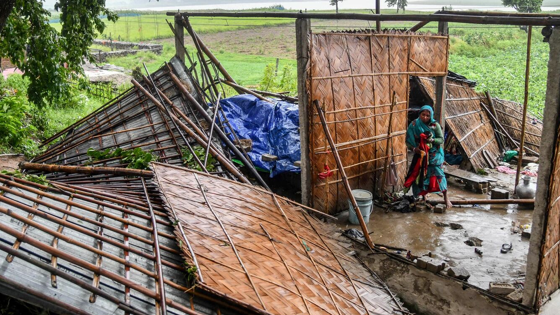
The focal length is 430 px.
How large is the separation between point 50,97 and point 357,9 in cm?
5050

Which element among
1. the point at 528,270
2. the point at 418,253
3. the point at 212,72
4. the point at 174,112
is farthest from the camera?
the point at 212,72

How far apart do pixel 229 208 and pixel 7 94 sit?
7.96m

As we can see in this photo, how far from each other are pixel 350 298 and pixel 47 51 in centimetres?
771

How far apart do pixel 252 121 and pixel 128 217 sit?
4.83 m

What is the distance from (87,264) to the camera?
278cm

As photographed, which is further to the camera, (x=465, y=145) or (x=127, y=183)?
(x=465, y=145)

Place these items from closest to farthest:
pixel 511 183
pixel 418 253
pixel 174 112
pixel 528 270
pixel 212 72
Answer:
pixel 528 270
pixel 418 253
pixel 174 112
pixel 511 183
pixel 212 72

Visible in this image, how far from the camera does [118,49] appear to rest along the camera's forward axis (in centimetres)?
3135

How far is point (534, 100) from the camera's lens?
1534cm

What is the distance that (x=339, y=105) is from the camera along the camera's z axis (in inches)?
264

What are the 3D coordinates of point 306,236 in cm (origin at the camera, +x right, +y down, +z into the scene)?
(31, 95, 511)

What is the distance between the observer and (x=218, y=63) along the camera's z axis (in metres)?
8.86

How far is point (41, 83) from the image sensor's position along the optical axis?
872cm

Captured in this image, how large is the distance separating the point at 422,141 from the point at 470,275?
2.50 metres

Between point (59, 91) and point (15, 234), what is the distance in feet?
23.1

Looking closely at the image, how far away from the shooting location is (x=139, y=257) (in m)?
3.42

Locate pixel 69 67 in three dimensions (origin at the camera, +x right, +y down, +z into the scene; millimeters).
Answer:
(-4740, -2030, 9685)

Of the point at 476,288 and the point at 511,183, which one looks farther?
the point at 511,183

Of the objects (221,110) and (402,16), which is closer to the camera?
(402,16)

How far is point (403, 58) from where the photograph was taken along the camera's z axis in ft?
24.9

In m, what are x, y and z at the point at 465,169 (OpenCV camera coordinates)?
(4.05, 0.27, 9.45)

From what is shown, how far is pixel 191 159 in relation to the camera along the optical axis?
20.8ft
